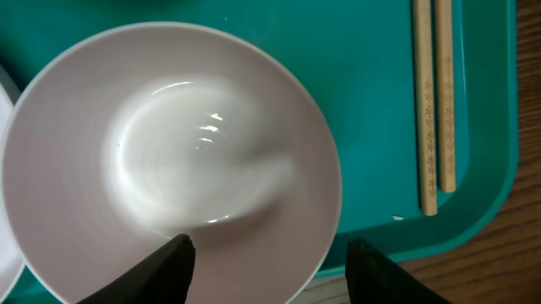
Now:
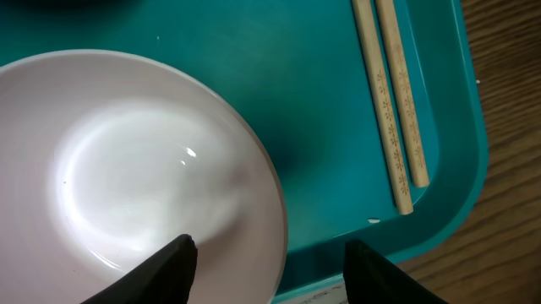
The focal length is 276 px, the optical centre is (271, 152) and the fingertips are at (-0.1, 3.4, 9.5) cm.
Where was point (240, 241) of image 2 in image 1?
[276, 220]
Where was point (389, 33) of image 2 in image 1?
[442, 45]
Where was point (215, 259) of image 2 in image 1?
[249, 236]
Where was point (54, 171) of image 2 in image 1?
[110, 134]
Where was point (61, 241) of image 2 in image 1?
[109, 201]
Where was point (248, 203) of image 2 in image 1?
[287, 184]
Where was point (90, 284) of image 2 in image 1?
[132, 246]
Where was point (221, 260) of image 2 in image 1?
[255, 235]
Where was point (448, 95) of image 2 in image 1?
[488, 110]
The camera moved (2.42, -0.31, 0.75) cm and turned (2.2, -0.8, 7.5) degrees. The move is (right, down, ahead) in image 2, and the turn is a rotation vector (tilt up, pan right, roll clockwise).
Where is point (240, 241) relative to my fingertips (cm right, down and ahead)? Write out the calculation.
Match in image 1: (276, 220)
Lens distortion: small
Without the rotation = (276, 220) rotated by (-2.2, 0.8, -7.5) degrees = (290, 230)
Shift in x = 290 - 240 = 50 px
Pixels from centre = 290 - 271 = 19 px
Depth = (focal length * move right - pixels from centre * move ahead) / shift = (276 * 2.42 - 19 * 0.75) / 50 = (667.92 - 14.25) / 50 = 653.67 / 50 = 13.1 cm
Right of the camera = (x - centre x) * depth / focal length = (240 - 271) * 13.1 / 276 = -1.5 cm
Down from the camera = (y - centre y) * depth / focal length = (241 - 152) * 13.1 / 276 = 4.2 cm
From the fingertips = (right, down, depth) - fingertips = (-1.5, 4.2, 13.1) - (-0.1, 3.4, 9.5) = (-1.4, 0.8, 3.6) cm
Between the fingers? no
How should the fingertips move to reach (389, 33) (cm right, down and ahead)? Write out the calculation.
Match in image 1: (442, 45)
Lens distortion: small
Without the rotation = (442, 45) rotated by (-2.2, 0.8, -7.5) degrees = (430, 35)
Shift in x = 430 - 389 = 41 px
Pixels from centre = 430 - 271 = 159 px
Depth = (focal length * move right - pixels from centre * move ahead) / shift = (276 * 2.42 - 159 * 0.75) / 41 = (667.92 - 119.25) / 41 = 548.67 / 41 = 13.4 cm
Right of the camera = (x - centre x) * depth / focal length = (389 - 271) * 13.4 / 276 = 5.7 cm
Down from the camera = (y - centre y) * depth / focal length = (33 - 152) * 13.4 / 276 = -5.8 cm
From the fingertips = (right, down, depth) - fingertips = (5.7, -5.8, 13.4) - (-0.1, 3.4, 9.5) = (5.8, -9.2, 3.9) cm
Between the fingers? no
